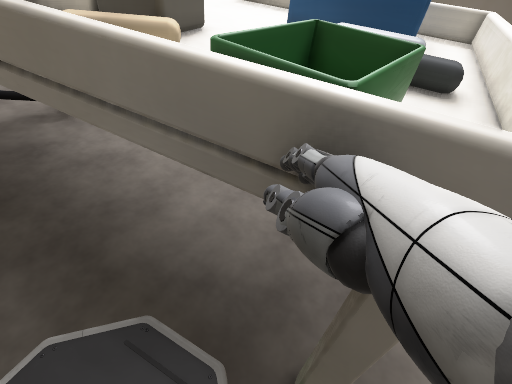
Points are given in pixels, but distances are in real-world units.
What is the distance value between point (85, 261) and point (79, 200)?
14.26 inches

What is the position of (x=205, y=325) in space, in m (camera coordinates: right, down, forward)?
(-0.167, 0.442, 0.912)

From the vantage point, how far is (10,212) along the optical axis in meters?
1.185

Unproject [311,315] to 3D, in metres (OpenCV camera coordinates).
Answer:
(0.196, 0.435, 0.971)

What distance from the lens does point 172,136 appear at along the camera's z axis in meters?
0.326

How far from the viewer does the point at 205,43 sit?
60.5 cm

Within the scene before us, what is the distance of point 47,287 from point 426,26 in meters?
1.552

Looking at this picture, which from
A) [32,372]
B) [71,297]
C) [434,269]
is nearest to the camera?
[434,269]

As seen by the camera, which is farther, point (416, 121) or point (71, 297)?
point (71, 297)

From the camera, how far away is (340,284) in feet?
3.524

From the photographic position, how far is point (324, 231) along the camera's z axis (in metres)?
0.087

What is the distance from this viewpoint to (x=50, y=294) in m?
0.940

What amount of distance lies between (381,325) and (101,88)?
1.614 ft

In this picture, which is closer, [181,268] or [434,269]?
[434,269]

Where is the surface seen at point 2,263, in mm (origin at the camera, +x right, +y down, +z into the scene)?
(-927, 261, 1008)

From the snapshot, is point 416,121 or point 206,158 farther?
point 206,158

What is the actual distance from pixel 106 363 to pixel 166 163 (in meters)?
1.104

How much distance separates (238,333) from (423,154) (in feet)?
2.869

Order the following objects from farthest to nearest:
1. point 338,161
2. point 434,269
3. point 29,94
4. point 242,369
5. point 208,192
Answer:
point 208,192 → point 242,369 → point 29,94 → point 338,161 → point 434,269

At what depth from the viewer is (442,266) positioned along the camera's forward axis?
56 millimetres

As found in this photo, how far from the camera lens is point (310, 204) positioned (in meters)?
0.099

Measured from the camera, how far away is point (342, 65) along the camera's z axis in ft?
1.481

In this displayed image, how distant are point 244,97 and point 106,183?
134.7cm
